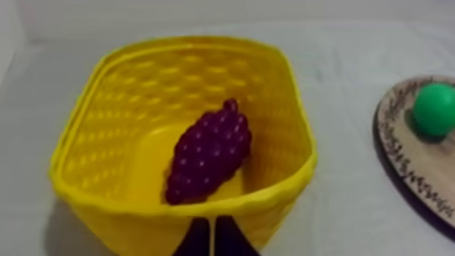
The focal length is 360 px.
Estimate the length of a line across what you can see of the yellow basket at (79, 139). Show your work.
Physical size ≈ 19.4 cm
Edges: (50, 179), (307, 120)
Size in the image = √((307 − 50)² + (179 − 120)²) = 264 px
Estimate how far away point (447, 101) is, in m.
0.36
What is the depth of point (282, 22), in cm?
65.5
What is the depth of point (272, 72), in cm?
36.7
